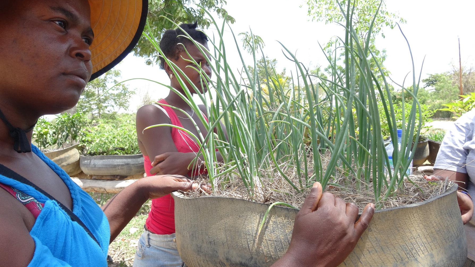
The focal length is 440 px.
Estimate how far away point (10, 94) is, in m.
0.871
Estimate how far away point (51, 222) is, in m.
0.836
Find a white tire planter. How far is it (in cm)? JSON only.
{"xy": [112, 165], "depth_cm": 439.3}
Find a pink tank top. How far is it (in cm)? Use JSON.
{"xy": [166, 203], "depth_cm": 161.3}
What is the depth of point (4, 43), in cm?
84.9
